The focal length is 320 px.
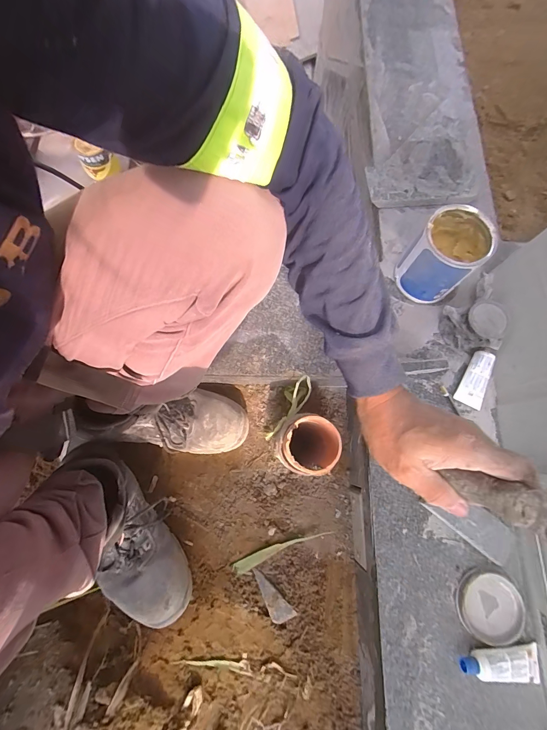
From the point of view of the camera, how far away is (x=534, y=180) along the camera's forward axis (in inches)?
32.54

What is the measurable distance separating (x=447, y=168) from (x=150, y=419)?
71.4 centimetres

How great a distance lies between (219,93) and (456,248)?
480 millimetres

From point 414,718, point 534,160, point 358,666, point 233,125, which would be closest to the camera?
point 233,125

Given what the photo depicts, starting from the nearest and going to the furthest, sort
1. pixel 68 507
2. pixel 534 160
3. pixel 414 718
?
pixel 68 507
pixel 414 718
pixel 534 160

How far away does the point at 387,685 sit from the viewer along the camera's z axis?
42.4 centimetres

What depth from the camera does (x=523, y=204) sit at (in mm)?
804

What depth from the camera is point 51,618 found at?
0.45 m

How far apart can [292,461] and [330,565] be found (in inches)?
8.71

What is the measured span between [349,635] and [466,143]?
0.95m

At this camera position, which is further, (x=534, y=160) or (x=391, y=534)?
(x=534, y=160)

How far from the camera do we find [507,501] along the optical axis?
223mm

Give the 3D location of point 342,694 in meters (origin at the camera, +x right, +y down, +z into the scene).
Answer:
(0.109, 0.524, 0.509)

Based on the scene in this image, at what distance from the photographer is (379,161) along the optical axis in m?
0.63

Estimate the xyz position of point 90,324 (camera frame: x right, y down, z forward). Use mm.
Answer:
(-150, -33, 263)

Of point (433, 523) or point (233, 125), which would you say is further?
point (433, 523)

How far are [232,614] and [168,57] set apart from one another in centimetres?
66.4

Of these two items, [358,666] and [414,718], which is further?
[358,666]

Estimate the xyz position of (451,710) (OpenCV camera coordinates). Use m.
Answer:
(0.233, 0.451, 0.418)

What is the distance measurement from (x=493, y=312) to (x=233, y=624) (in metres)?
0.65

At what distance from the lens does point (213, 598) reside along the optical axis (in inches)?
20.49

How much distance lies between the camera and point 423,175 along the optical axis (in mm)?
618

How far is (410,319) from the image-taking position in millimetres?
560
